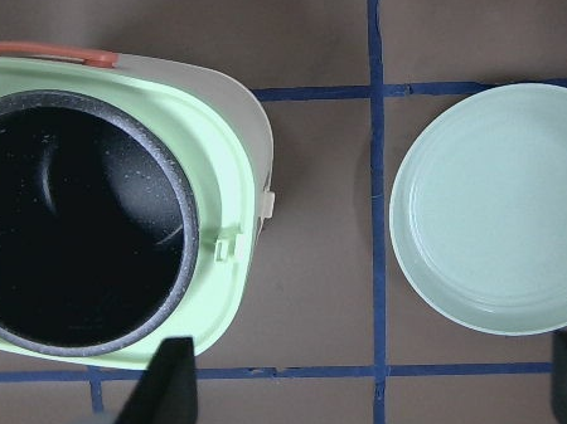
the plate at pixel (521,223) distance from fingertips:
0.334 m
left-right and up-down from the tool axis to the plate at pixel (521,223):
right by 0.141 m, then down by 0.040 m
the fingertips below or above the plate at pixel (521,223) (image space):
below
